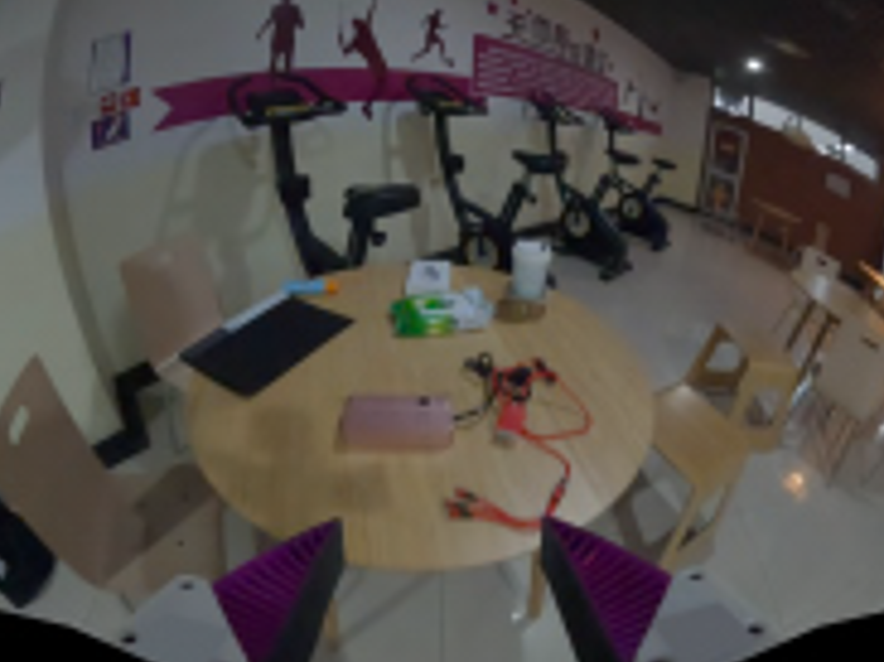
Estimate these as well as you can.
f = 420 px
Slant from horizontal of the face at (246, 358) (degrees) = 4 degrees
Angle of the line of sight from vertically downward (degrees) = 59 degrees
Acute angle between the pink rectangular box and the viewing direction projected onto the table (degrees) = 86 degrees
